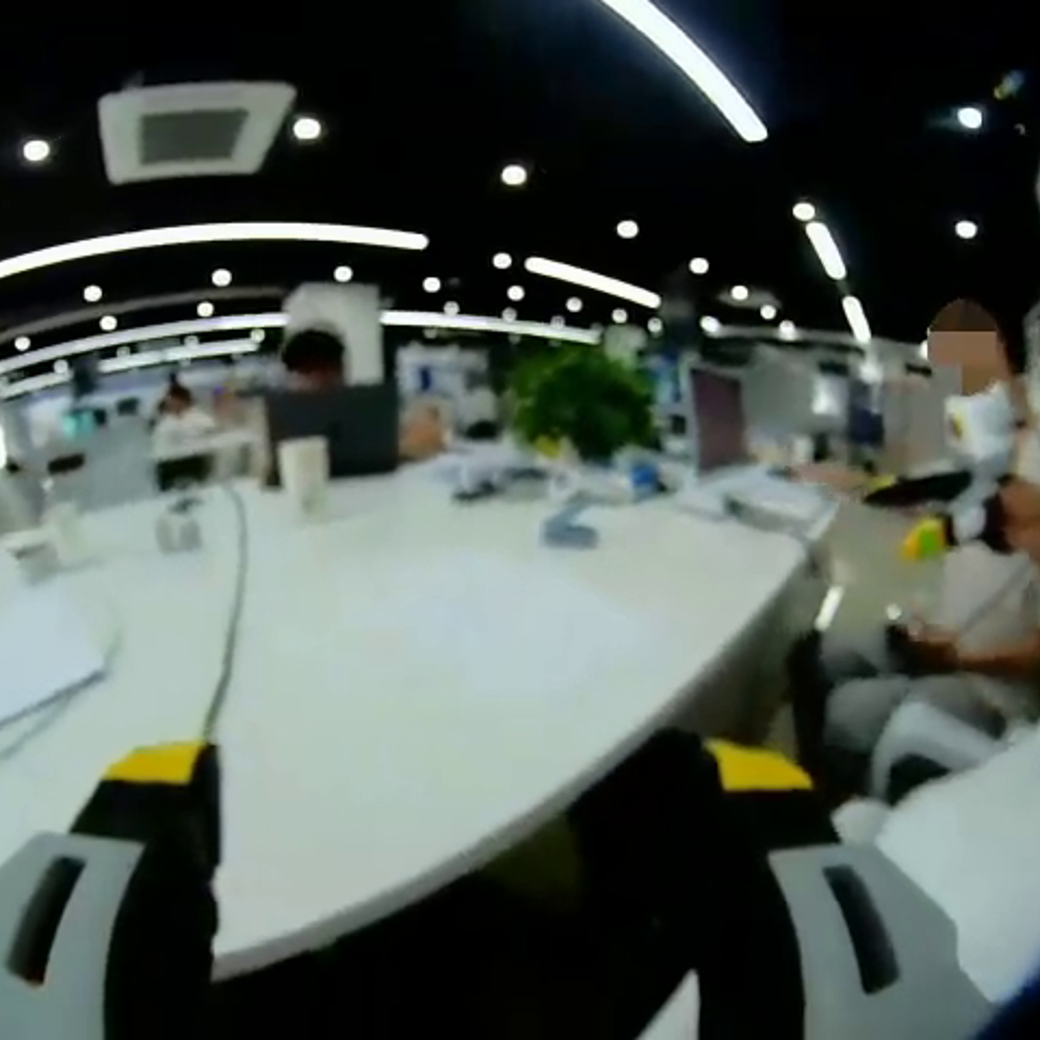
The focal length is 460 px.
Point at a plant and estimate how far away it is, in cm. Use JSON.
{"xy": [583, 399], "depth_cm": 80.0}
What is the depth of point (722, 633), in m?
0.359
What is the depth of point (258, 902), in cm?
14.3
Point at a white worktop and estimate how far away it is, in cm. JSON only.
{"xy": [410, 672], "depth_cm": 33.4}
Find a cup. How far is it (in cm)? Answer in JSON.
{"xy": [302, 471], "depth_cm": 69.2}
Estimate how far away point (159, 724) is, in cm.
25.3
